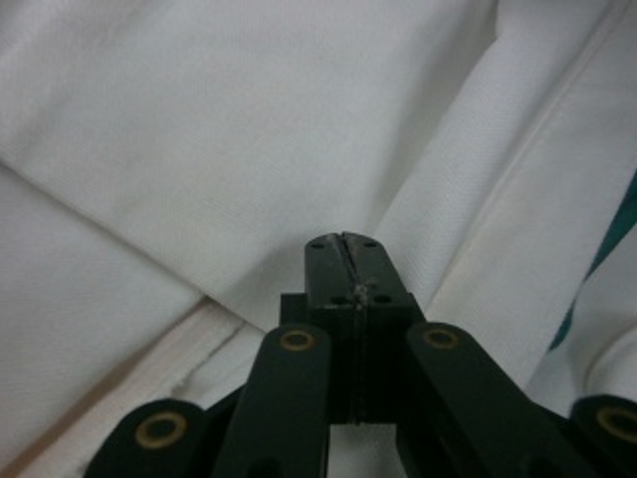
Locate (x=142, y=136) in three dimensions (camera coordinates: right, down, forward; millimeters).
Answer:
(-56, -32, 135)

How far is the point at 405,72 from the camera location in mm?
153

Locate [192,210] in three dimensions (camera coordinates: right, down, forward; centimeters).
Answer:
(-4.1, -0.9, 13.8)

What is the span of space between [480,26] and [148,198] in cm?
13.2

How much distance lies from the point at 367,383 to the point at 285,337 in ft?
0.062

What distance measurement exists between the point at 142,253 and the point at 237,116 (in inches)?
2.13

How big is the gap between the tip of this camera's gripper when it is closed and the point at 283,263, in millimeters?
32

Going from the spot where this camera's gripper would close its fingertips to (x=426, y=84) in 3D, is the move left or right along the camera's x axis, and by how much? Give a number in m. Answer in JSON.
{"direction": "right", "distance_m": 0.032}

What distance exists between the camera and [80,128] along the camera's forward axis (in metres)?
0.129

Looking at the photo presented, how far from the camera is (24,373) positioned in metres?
0.128

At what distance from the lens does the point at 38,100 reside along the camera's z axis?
124 millimetres

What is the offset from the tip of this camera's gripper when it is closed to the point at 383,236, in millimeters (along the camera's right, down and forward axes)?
(16, -9, 38)

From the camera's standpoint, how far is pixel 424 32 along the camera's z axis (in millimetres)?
152

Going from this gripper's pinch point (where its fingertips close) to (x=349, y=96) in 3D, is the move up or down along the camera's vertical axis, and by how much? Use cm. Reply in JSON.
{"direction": "up", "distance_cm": 5.7}

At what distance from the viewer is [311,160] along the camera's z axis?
0.147 metres

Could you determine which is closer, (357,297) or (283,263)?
(357,297)

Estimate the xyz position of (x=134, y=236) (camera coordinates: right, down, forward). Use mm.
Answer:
(-57, -1, 133)

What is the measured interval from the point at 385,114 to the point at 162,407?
12.3cm

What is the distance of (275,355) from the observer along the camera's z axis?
0.070m

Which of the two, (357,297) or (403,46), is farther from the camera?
(403,46)

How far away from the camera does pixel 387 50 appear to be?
151 millimetres

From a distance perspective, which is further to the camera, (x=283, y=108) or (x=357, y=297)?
(x=283, y=108)

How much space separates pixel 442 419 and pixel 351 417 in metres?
0.028

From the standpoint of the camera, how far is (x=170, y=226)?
136mm

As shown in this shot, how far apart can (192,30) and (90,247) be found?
76 mm
